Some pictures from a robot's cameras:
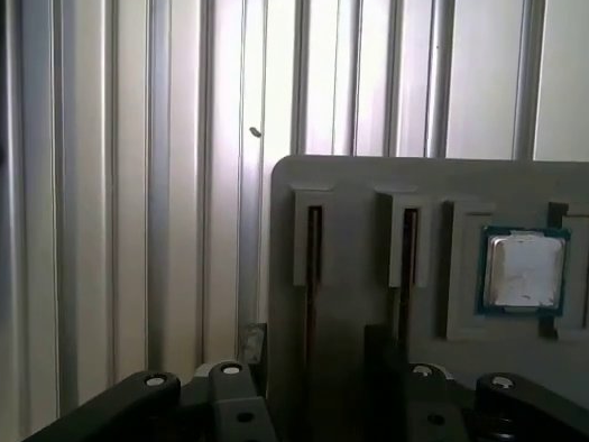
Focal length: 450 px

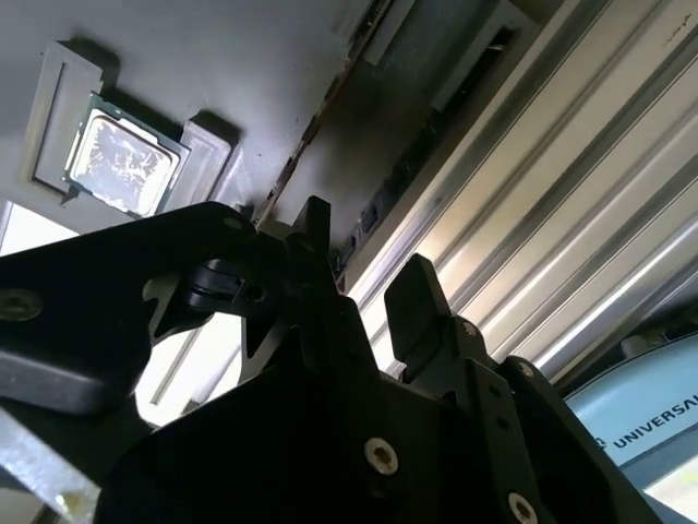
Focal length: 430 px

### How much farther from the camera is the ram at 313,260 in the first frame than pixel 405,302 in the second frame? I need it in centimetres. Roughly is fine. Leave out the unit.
3

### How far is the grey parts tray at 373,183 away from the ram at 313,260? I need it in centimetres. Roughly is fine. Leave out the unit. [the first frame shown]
4

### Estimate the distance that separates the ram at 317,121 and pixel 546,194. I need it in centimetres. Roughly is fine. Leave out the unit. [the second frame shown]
10

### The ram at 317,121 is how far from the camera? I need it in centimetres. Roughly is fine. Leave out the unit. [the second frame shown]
16

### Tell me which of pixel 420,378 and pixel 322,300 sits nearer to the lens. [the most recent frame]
pixel 322,300

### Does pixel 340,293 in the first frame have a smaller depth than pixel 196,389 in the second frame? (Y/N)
Y

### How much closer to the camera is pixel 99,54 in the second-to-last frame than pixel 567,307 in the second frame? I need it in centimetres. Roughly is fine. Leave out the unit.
3

